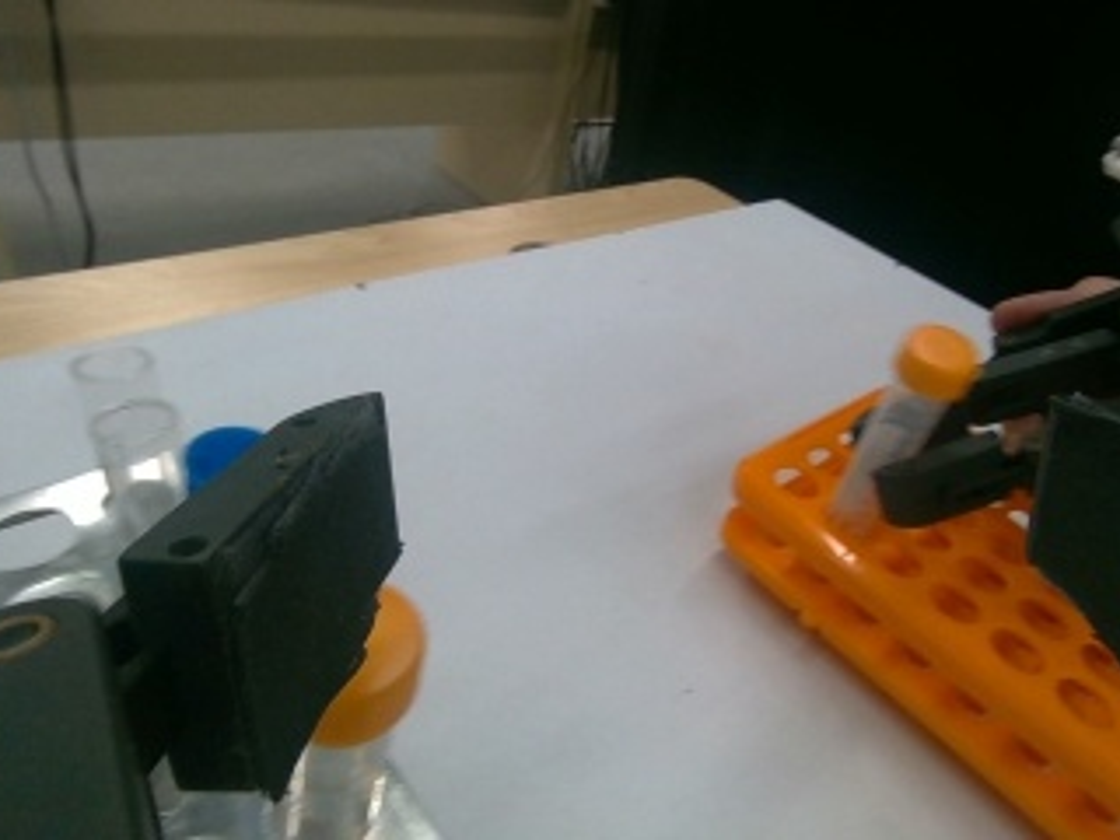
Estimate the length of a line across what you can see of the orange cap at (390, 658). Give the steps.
Actual span ≈ 2.1 cm
Edges: (350, 744), (414, 607)
Apparent span = √((414 − 350)² + (744 − 607)²) = 151 px
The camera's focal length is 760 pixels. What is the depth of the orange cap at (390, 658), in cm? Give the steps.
Depth = focal length × actual span ÷ apparent span = 760 × 2.1 ÷ 151 = 10.6 cm
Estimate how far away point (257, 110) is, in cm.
143.0
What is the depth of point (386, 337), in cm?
38.3
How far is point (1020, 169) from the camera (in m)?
1.094
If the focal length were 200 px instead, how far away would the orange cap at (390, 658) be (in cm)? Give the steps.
Depth = focal length × actual span ÷ apparent span = 200 × 2.1 ÷ 151 = 2.8 cm
